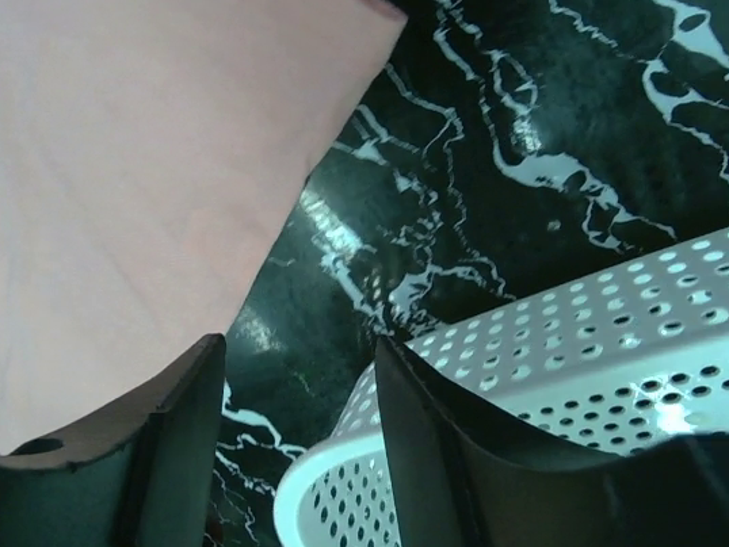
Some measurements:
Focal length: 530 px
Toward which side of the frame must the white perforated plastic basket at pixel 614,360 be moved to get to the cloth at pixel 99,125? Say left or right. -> left
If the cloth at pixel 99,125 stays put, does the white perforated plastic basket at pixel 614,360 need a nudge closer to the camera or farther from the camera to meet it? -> farther
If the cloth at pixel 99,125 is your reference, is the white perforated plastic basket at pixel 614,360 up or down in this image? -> down
